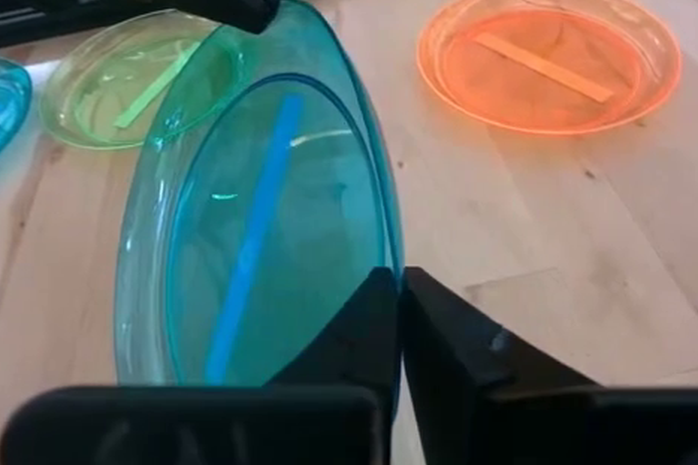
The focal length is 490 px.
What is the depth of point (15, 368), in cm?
22.7
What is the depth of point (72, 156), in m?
0.32
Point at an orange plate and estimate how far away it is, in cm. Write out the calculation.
Location: (549, 57)
Endpoints: (417, 58), (679, 58)
Size in the image = 679 - 417 = 262 px
Physical size ≈ 16.2 cm
Depth = focal length · physical size / size in the image = 490 · 16.2 / 262 = 30.3 cm
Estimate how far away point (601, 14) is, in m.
0.34
